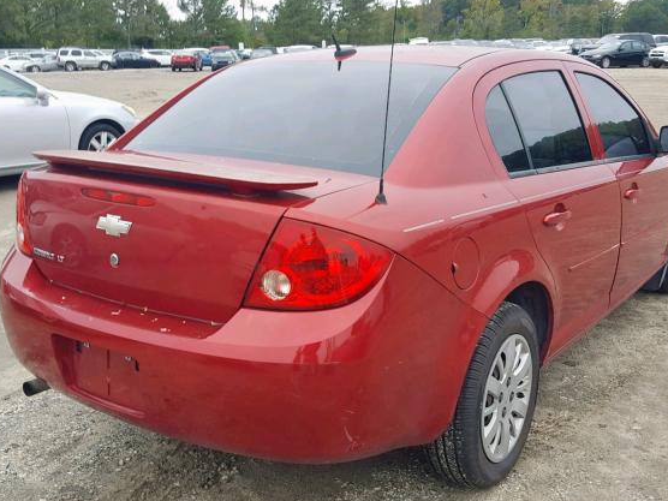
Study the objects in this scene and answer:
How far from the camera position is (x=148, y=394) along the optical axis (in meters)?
2.33

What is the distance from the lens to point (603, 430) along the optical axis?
125 inches

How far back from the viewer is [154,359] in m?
2.27

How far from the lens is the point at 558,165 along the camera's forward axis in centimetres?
321

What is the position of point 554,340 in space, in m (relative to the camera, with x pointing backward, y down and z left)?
(-3.14, 0.37, -0.92)

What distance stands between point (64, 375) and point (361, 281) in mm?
1117

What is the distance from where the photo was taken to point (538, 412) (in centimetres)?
335

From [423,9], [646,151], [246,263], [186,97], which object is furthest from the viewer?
[423,9]

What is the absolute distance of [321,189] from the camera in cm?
235

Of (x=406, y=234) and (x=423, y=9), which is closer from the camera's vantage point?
(x=406, y=234)

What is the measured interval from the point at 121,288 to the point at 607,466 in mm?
1931

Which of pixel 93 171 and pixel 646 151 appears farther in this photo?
pixel 646 151

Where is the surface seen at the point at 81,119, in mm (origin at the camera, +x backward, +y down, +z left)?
(-8603, -1479, 2853)

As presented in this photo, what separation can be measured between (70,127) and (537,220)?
686 centimetres

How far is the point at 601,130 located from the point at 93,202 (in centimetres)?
246

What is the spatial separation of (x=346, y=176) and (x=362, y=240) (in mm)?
408

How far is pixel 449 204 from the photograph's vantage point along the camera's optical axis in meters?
2.46

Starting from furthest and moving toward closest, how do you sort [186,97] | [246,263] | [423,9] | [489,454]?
[423,9]
[186,97]
[489,454]
[246,263]

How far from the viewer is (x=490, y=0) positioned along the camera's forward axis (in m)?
63.4

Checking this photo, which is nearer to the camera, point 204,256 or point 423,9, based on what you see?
point 204,256

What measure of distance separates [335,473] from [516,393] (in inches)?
29.2

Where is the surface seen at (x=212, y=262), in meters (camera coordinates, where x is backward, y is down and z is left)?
(-2.27, 0.04, 0.36)

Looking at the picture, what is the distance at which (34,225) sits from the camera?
2735 millimetres
